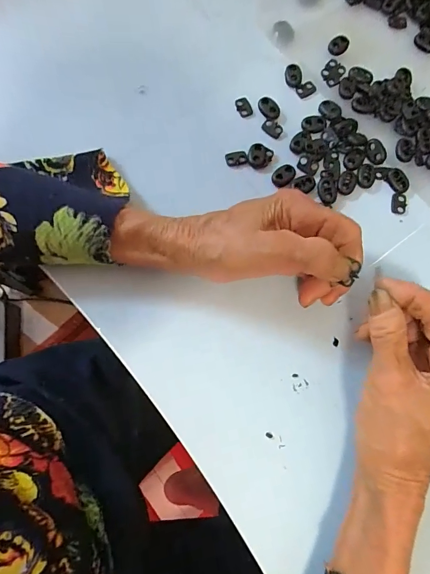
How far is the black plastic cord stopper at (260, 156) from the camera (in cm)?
31.7
